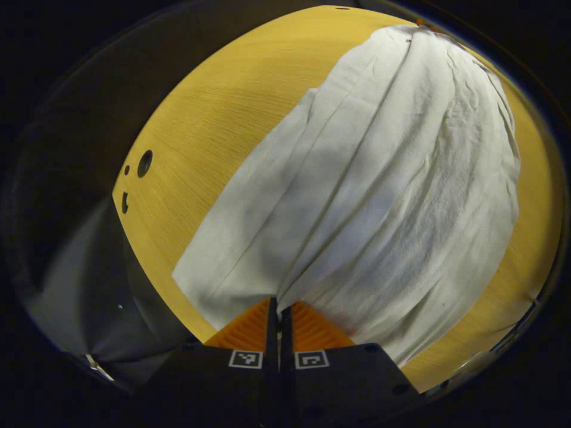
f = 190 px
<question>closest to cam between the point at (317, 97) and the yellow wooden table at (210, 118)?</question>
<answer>the point at (317, 97)</answer>
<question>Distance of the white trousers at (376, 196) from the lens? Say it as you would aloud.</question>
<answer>four inches</answer>
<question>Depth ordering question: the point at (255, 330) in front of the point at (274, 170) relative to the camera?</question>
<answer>yes</answer>
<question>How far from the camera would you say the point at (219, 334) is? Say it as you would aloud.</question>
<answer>three inches</answer>
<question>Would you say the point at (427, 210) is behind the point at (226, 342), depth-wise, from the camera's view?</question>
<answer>yes</answer>
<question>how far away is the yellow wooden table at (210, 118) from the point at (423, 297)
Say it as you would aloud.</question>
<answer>eleven inches</answer>
